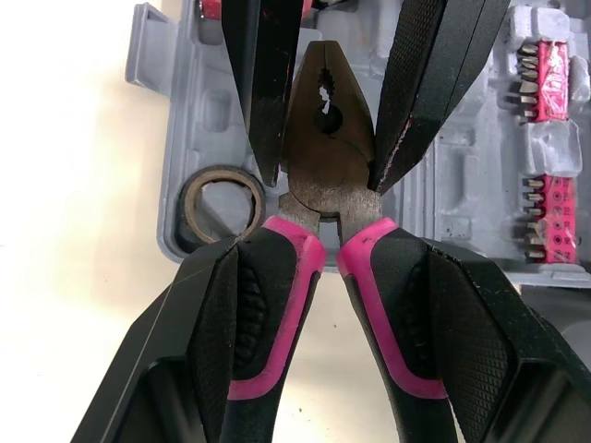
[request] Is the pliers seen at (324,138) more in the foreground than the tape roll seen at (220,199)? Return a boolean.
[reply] true
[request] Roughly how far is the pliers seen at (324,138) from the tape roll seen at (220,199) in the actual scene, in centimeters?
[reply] approx. 9.9 centimeters
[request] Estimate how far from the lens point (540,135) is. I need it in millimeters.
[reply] approx. 201 millimeters
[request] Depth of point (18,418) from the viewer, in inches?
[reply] approx. 6.7 inches
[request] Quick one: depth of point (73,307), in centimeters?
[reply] approx. 17.8 centimeters
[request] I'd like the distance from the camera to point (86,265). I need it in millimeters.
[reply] approx. 181 millimeters
